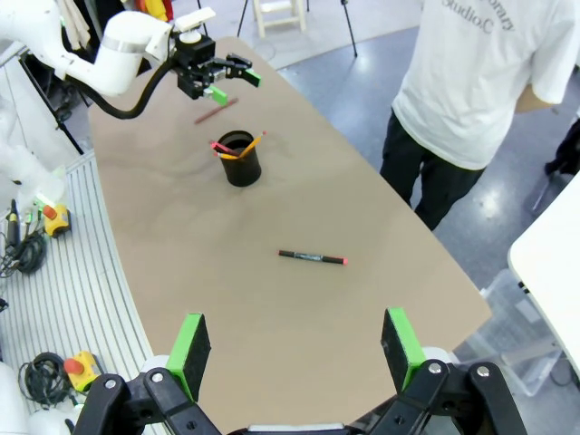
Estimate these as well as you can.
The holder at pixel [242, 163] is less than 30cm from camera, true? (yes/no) No.
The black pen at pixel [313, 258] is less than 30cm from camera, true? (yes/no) No.
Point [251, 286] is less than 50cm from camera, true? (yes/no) No.
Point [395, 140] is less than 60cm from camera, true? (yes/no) No.
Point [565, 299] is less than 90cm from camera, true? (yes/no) Yes.
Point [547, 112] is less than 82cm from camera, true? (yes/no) No.
